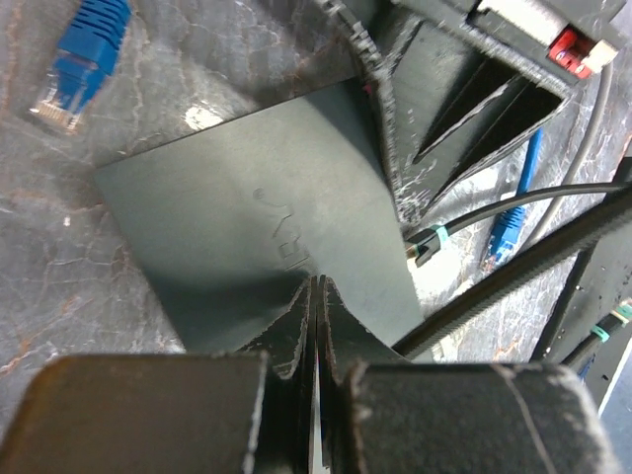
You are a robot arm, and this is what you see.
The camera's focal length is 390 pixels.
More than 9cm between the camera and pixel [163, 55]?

Yes.

